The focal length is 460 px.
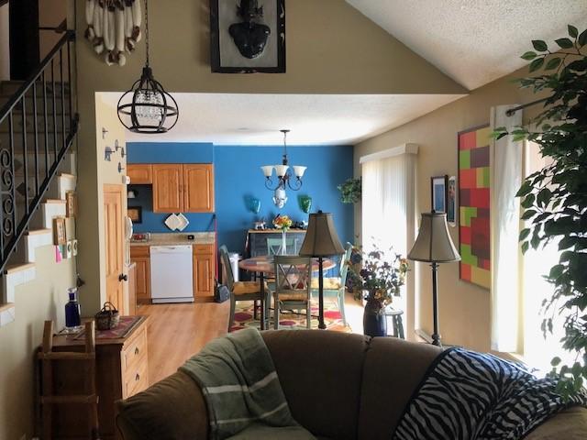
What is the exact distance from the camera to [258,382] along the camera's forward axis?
2.39m

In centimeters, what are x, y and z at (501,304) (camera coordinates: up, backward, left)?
(-52, -284, -127)

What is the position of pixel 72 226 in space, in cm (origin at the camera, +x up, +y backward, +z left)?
(-5, -325, 155)

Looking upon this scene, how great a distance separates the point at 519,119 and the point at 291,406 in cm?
206

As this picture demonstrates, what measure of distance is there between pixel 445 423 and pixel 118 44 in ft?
9.90

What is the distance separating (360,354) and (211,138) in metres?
4.57

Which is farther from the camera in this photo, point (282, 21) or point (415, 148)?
point (415, 148)

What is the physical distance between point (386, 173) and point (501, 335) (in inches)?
108

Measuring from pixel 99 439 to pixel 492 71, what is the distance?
334 cm

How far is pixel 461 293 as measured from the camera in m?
3.56

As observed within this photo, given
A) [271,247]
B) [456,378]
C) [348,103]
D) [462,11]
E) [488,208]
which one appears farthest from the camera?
[271,247]

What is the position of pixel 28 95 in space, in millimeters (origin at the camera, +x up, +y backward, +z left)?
(912, -3398, 1942)

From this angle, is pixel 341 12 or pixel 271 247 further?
pixel 271 247

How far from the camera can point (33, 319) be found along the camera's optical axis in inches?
108

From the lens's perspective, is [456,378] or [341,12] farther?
[341,12]

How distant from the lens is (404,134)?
4.88m

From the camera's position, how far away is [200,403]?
83.8 inches

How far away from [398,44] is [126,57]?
1.96 m

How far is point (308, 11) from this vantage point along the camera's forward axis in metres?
3.36

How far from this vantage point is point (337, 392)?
238 cm

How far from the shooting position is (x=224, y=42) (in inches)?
129

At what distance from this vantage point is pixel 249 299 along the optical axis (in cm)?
536

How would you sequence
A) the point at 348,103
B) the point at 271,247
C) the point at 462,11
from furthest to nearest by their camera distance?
1. the point at 271,247
2. the point at 348,103
3. the point at 462,11
